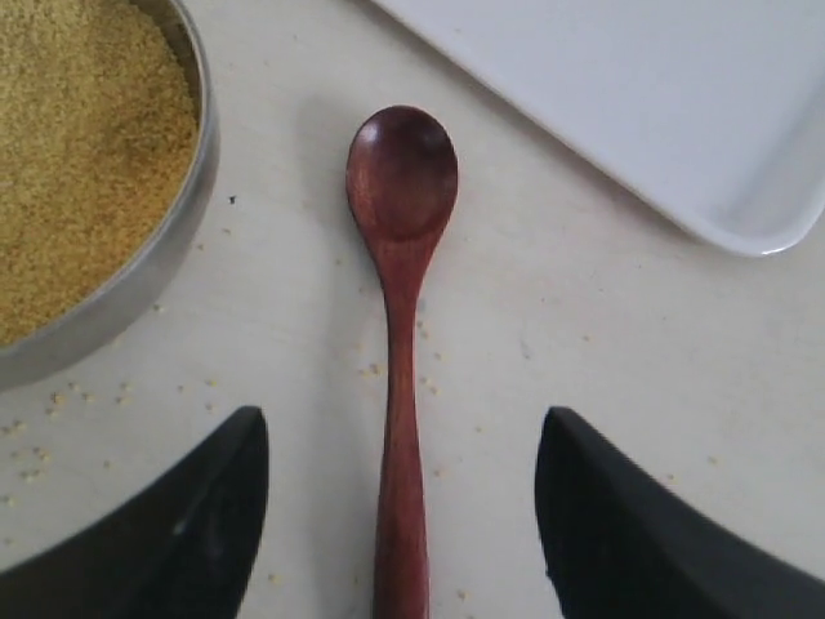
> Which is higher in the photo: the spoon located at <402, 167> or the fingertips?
The spoon located at <402, 167>
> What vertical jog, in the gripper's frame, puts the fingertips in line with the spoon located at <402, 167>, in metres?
Up 0.032 metres
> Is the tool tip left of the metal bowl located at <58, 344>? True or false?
False
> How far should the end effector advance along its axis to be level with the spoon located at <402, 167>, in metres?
Around 0.122 metres
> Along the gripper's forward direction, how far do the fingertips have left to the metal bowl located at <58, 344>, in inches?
Around 1.2 inches
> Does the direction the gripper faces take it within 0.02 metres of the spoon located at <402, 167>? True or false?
False
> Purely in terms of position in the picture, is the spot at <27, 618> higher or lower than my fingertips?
Lower
